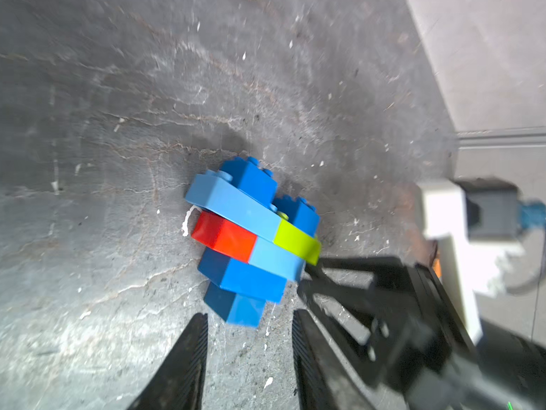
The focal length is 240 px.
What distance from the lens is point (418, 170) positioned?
493 millimetres

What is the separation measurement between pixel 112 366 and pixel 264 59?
229 millimetres

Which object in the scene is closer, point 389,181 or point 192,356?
point 192,356

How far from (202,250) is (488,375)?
19.6cm

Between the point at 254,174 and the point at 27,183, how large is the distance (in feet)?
0.387

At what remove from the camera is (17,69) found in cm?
9.3

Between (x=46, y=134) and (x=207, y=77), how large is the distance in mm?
98

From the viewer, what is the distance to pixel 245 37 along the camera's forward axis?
17.5 cm

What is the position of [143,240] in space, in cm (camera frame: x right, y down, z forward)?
(-8.2, 2.0, 14.2)

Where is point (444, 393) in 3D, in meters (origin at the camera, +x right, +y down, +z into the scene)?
(0.097, 0.101, 0.152)

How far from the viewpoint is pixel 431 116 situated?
20.15 inches

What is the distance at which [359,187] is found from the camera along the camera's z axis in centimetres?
33.1

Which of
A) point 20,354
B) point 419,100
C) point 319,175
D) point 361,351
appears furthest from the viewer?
point 419,100

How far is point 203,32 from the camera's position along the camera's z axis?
0.498 ft

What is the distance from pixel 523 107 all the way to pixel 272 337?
2.433 feet

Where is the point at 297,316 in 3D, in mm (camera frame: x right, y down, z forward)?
(9, 40, 94)

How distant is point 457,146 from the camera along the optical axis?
0.696m

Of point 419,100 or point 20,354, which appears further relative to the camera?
point 419,100

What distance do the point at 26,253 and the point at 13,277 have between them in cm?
1.2

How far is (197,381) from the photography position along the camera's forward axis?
7.9cm

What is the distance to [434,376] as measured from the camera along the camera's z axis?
0.152m

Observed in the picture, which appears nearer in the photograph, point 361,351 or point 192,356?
point 192,356

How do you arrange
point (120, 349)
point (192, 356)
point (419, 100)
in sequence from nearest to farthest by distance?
point (192, 356) < point (120, 349) < point (419, 100)
